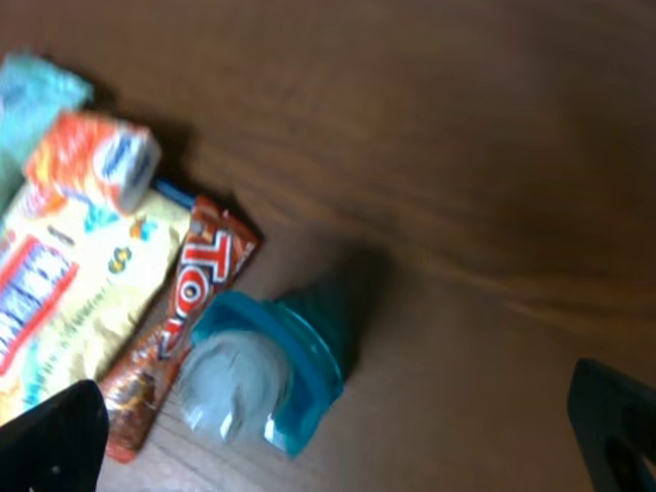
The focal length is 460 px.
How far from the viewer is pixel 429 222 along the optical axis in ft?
1.038

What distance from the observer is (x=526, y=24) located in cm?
34.0

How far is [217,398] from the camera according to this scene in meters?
0.129

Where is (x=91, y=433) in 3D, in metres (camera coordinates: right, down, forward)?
(-0.045, 0.036, 0.085)

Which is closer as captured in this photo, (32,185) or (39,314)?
(39,314)

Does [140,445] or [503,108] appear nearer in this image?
[140,445]

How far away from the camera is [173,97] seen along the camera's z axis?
343 mm

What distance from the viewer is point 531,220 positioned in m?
0.314

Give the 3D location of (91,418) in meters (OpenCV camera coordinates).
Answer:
(-0.045, 0.033, 0.086)

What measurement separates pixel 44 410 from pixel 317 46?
326 mm

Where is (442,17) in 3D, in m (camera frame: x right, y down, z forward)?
(0.087, -0.174, 0.344)

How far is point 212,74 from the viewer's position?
34.5 cm

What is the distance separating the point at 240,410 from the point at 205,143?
0.813 feet

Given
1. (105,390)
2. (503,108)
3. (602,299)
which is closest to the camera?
(105,390)

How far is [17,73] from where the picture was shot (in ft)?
1.054

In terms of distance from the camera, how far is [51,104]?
1.015 ft

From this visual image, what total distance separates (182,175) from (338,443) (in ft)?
0.705

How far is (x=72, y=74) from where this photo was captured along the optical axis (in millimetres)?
351

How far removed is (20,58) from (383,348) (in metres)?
0.336

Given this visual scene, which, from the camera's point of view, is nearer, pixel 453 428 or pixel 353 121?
pixel 453 428

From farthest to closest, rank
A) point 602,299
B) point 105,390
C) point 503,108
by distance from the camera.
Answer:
point 503,108
point 602,299
point 105,390

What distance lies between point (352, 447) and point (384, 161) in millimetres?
195

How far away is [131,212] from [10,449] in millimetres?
247
